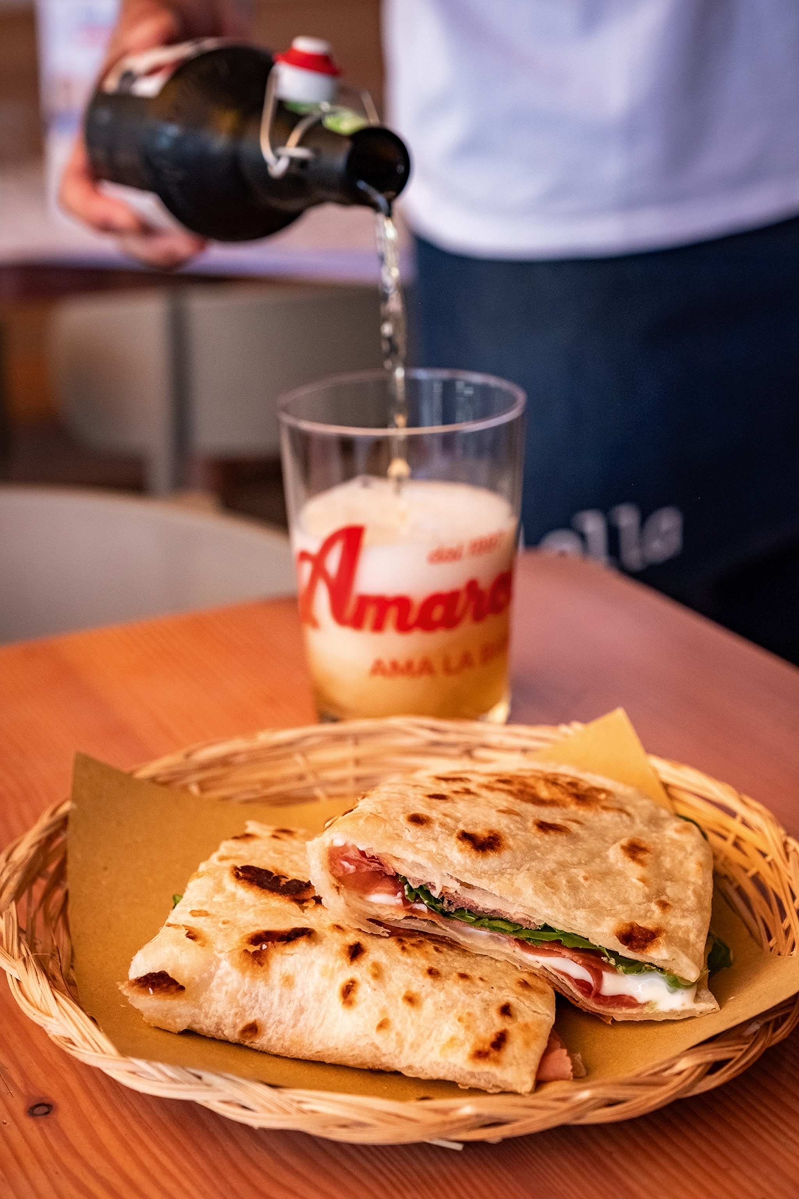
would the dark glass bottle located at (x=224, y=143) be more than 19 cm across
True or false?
false

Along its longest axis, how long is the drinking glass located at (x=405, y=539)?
approx. 13.2 cm

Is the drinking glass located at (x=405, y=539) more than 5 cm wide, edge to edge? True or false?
true

